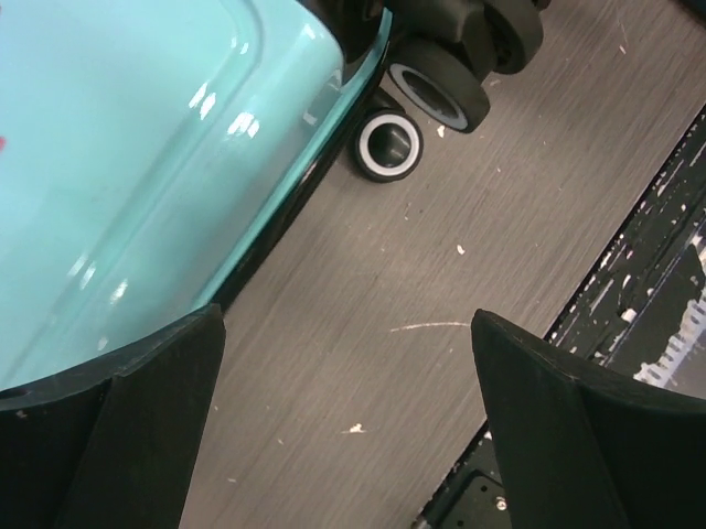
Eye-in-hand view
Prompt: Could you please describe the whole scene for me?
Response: A shiny turquoise case with black wheels lies on a grey-brown surface with fine streaks, scratches and small pale flecks. Two dark gripper fingers reach in from the bottom corners. Along the right side is a worn black edge with chipped, whitish marks.

Prompt: So which is further, the spot at (439, 27) or the spot at (635, 322)?
Response: The spot at (635, 322)

Prompt: Between the turquoise shell at (132, 154) and the spot at (331, 378), which is at greater depth?
Response: The spot at (331, 378)

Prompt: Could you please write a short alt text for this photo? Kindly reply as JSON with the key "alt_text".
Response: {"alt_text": "A glossy hard-sided case with black wheels lying on a scuffed grey-brown surface, seen between two dark gripper fingers."}

Prompt: How do the spot at (329, 385) and the spot at (91, 330) compare, which is closer to the camera?
Response: The spot at (91, 330)

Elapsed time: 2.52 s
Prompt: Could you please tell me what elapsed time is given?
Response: 2.52 s

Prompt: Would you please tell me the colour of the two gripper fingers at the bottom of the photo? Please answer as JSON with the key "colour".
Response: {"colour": "black"}

